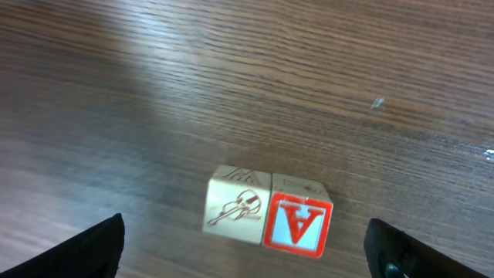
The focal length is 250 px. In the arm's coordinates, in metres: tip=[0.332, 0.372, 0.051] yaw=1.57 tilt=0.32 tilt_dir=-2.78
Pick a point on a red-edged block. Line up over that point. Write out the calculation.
Red-edged block: at (299, 215)
Going straight down, the gripper lands at: (251, 199)
Offset right in the image ≈ 0.023 m
Offset up in the image ≈ -0.006 m
Image right, in the arm's axes = (cos(yaw), sin(yaw)) = (cos(1.57), sin(1.57)) = (0.001, 1.000)
Image up, in the arm's axes = (-sin(yaw), cos(yaw)) = (-1.000, 0.001)
Move = offset right × image right + offset up × image up = 0.023 × (0.001, 1.000) + (-0.006) × (-1.000, 0.001) = (0.006, 0.023) m
Goal = tip + move = (0.332, 0.372) + (0.006, 0.023) = (0.338, 0.395) m
Length of the move = √(0.006² + 0.023²) = 0.024 m
Already lined up (within 0.02 m)? 0.024 ≥ 0.02, so no
